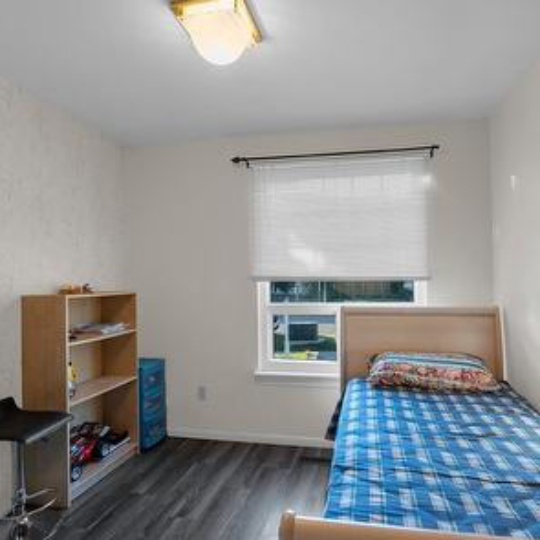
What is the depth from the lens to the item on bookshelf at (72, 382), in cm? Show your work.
Edge pixels: (71, 360), (71, 398)
Physical size across the line of sight ≈ 25.8 cm
Apparent size = 398 - 360 = 38 px
Focal length ≈ 400 px
Distance = focal length · physical size / apparent size = 400 · 25.8 / 38 = 271.6 cm
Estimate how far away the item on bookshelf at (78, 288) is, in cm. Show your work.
Edge pixels: (57, 289), (93, 289)
Physical size across the line of sight ≈ 24.5 cm
Apparent size = 93 - 57 = 36 px
Distance = focal length · physical size / apparent size = 400 · 24.5 / 36 = 272.2 cm
